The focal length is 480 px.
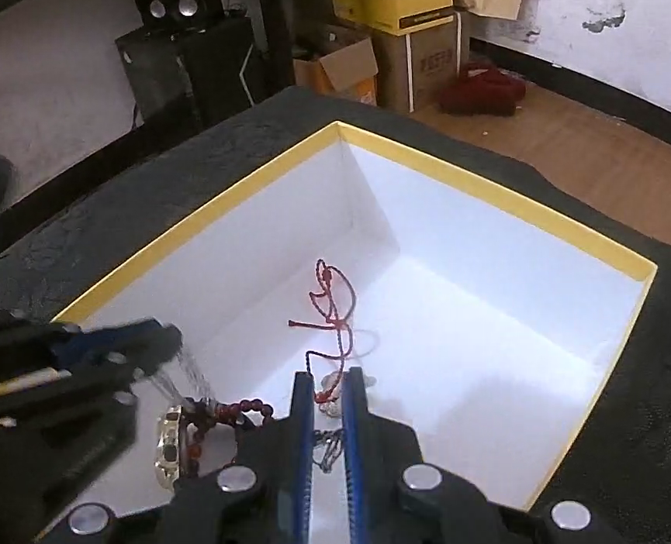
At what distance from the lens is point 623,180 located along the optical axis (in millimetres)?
1118

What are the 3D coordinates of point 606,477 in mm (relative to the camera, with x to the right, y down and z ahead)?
(171, 130, 244)

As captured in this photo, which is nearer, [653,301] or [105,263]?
[653,301]

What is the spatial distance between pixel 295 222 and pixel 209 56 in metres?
0.823

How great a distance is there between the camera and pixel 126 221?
0.466 m

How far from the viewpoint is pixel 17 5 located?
0.869 m

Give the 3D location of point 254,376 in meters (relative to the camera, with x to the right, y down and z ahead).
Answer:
(-0.057, 0.073, 0.326)

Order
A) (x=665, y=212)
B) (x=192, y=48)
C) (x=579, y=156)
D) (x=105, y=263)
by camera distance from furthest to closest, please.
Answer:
(x=579, y=156), (x=665, y=212), (x=192, y=48), (x=105, y=263)

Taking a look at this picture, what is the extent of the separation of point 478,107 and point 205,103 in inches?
32.43

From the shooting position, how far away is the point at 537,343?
31.3cm

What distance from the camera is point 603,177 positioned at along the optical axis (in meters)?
1.135

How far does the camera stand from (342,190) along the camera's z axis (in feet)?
1.230

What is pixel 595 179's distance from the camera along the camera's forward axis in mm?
1135

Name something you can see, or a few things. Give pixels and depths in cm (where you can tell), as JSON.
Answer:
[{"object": "red cord necklace", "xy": [333, 304]}, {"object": "small thin chain", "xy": [326, 447]}, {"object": "dark red bead bracelet", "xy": [233, 413]}, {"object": "gold watch", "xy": [170, 445], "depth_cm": 24.5}]

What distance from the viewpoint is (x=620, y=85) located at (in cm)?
125.2

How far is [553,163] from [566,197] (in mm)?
877

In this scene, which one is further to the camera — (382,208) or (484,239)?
(382,208)

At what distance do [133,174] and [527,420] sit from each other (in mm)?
490
